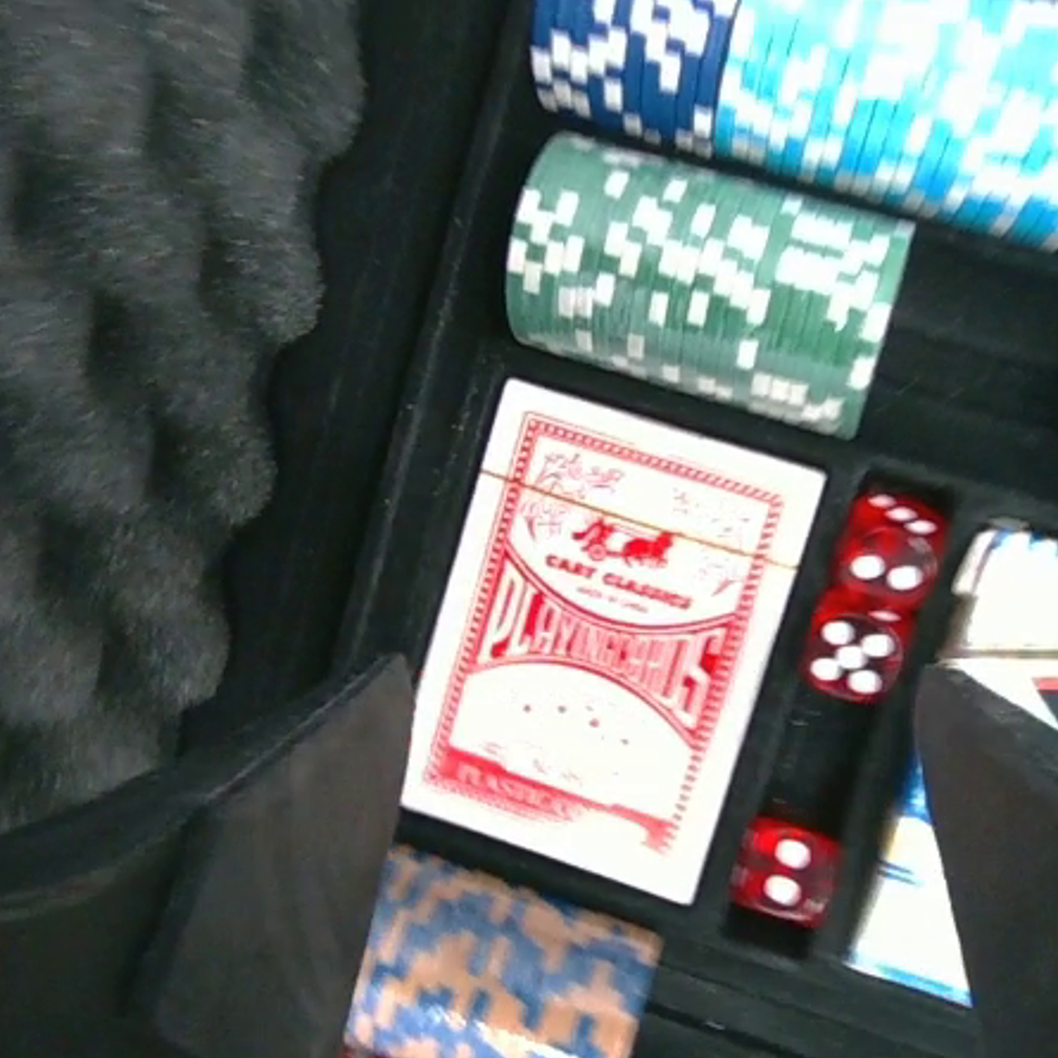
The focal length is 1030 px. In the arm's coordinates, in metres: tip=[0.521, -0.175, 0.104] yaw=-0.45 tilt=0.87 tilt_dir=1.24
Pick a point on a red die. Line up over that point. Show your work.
Red die: at (785, 871)
Spot straight below the gripper: (696, 651)
Gap right in the image ≈ 0.017 m
Gap up in the image ≈ -0.044 m
Image right, in the arm's axes = (cos(yaw), sin(yaw)) = (cos(-0.45), sin(-0.45)) = (0.900, -0.435)
Image up, in the arm's axes = (-sin(yaw), cos(yaw)) = (0.435, 0.900)
Move = gap right × image right + gap up × image up = 0.017 × (0.900, -0.435) + (-0.044) × (0.435, 0.900) = (-0.004, -0.047) m
Target = tip + move = (0.521, -0.175) + (-0.004, -0.047) = (0.517, -0.222) m
Length of the move = √((-0.004)² + (-0.047)²) = 0.047 m
Lined up before the move (within 0.02 m)? 0.047 ≥ 0.02, so no
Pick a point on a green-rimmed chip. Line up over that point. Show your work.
Green-rimmed chip: at (702, 281)
Spot straight below the gripper: (696, 651)
Gap right in the image ≈ 0.003 m
Gap up in the image ≈ 0.066 m
Image right, in the arm's axes = (cos(yaw), sin(yaw)) = (cos(-0.45), sin(-0.45)) = (0.900, -0.435)
Image up, in the arm's axes = (-sin(yaw), cos(yaw)) = (0.435, 0.900)
Move = gap right × image right + gap up × image up = 0.003 × (0.900, -0.435) + 0.066 × (0.435, 0.900) = (0.031, 0.058) m
Target = tip + move = (0.521, -0.175) + (0.031, 0.058) = (0.552, -0.117) m
Length of the move = √(0.031² + 0.058²) = 0.066 m
Lined up before the move (within 0.02 m)? 0.066 ≥ 0.02, so no
